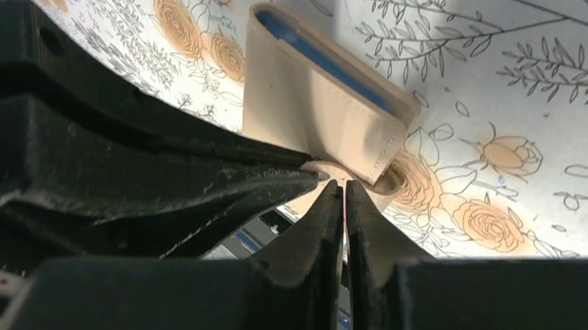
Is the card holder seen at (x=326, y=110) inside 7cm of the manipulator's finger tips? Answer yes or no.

Yes

